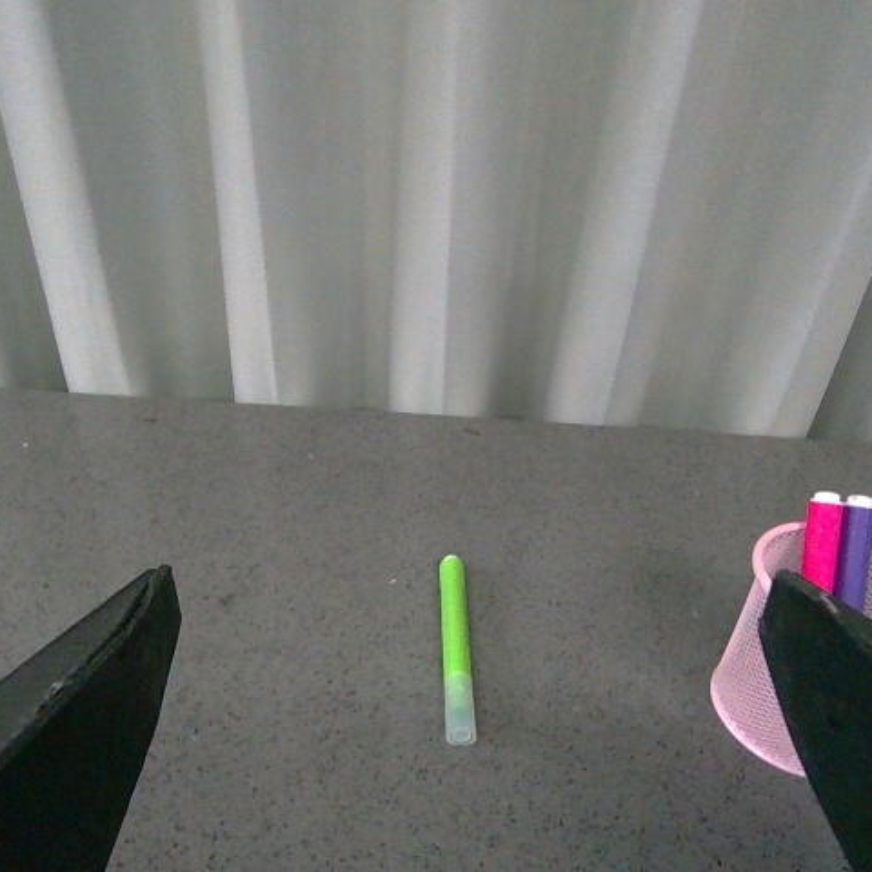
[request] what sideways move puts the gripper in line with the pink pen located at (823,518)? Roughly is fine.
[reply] 17 centimetres to the right or so.
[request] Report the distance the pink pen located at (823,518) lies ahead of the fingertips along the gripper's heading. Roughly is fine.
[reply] Close to 17 centimetres.
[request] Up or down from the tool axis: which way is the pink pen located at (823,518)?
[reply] Move the gripper down.
